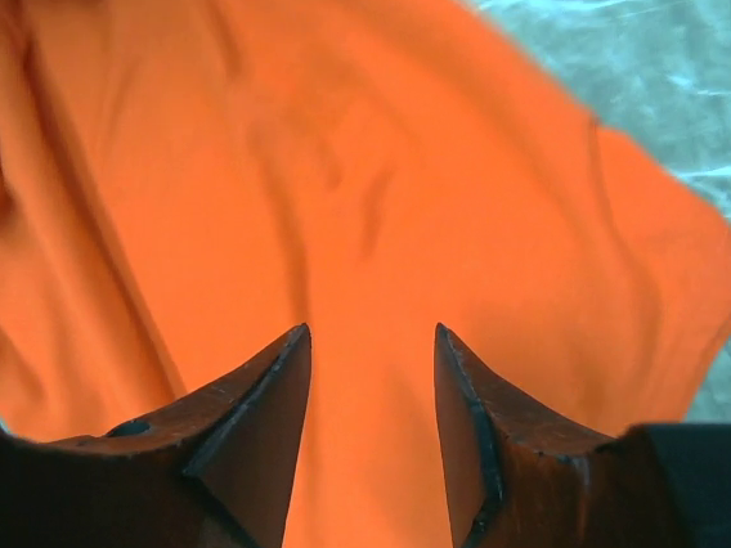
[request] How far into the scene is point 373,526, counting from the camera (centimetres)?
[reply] 26.8
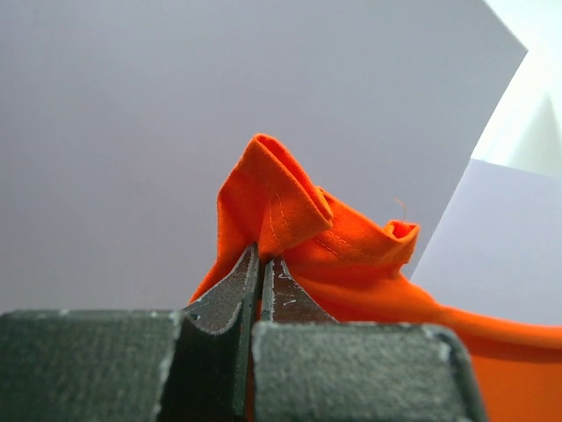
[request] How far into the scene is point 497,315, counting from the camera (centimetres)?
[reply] 83.6
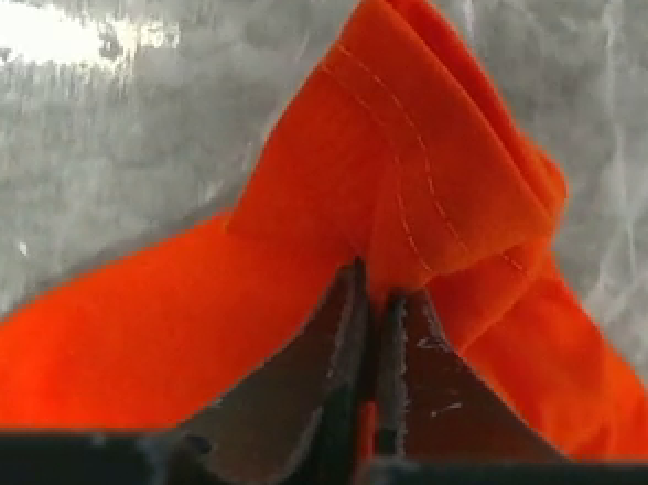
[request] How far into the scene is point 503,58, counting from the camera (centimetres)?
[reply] 18.8
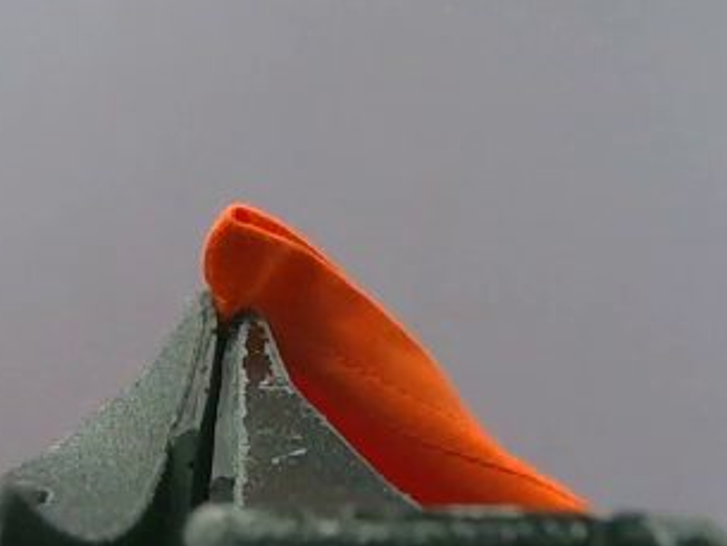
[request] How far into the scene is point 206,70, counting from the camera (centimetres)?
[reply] 82.3
